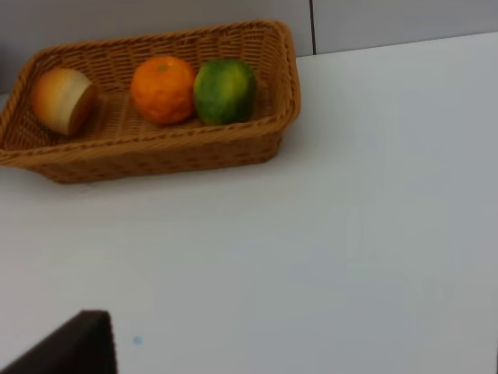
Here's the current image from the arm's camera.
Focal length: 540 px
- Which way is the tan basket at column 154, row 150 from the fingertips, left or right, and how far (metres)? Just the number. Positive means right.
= -0.127
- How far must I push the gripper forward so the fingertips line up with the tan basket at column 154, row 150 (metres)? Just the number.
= 0.384
